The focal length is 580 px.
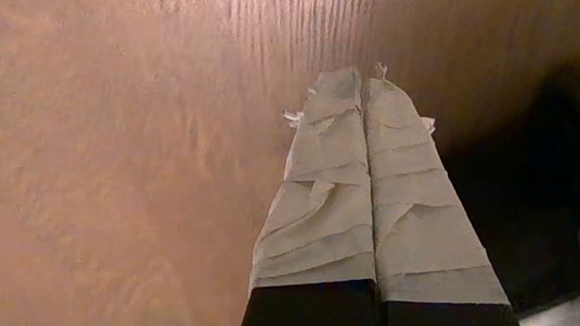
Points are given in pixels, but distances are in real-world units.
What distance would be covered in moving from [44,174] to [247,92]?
0.713 ft

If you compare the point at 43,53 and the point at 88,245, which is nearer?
the point at 43,53

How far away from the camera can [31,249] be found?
64.7 cm

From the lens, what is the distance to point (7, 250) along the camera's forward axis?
25.23 inches

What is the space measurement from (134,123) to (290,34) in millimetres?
170

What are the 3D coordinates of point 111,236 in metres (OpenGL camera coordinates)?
(-0.198, -0.081, -0.652)

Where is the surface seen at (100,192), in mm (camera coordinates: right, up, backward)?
(-194, -30, -598)

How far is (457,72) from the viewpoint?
1.828 ft

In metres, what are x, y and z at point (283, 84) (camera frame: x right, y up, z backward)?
(-0.006, 0.073, -0.529)

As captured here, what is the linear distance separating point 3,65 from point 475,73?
1.412 ft

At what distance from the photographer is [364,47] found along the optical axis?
0.513m

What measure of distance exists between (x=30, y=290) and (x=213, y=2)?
0.444m

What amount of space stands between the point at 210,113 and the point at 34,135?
0.526 feet

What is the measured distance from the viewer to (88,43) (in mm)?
464

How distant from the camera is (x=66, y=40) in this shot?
0.459 m

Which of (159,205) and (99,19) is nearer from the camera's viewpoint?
(99,19)

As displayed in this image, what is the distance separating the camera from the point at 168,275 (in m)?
0.714

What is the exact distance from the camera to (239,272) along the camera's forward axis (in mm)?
726

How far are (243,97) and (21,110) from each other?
0.194 meters

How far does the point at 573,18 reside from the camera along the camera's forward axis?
0.536 m
